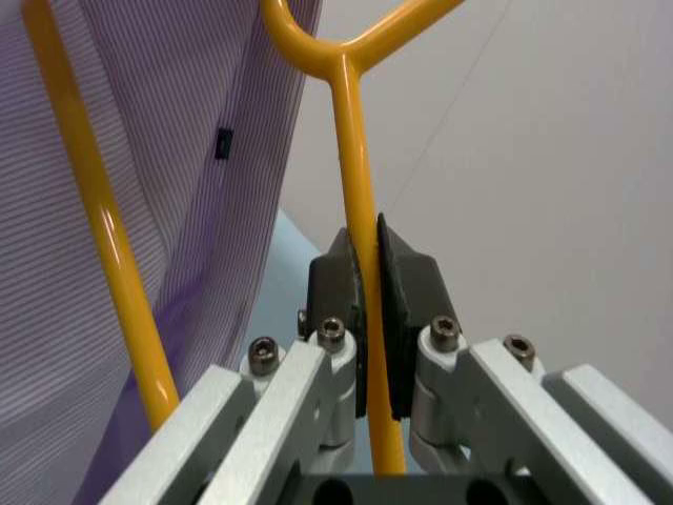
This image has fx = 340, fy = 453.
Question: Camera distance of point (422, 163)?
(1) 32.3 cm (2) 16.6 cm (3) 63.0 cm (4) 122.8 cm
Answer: 3

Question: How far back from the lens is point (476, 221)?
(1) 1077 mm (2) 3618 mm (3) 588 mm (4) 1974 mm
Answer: 3

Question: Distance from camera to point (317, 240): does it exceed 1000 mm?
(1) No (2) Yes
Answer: 1

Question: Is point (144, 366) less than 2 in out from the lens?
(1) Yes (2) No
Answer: 2

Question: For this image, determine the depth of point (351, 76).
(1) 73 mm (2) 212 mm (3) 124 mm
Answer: 3

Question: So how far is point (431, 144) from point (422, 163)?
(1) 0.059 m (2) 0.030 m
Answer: 2

